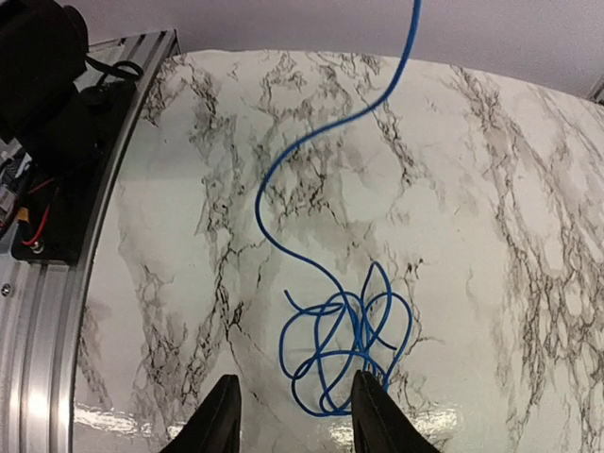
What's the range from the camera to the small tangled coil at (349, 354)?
approx. 6.9 inches
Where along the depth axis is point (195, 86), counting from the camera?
approx. 11.4 inches
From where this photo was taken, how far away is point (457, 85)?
approx. 12.2 inches
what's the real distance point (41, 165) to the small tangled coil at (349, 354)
approx. 10.4 inches
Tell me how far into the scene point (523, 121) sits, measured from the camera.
approx. 11.4 inches
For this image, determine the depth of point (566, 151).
approx. 10.7 inches
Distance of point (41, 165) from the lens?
approx. 7.9 inches
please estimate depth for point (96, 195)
approx. 8.7 inches
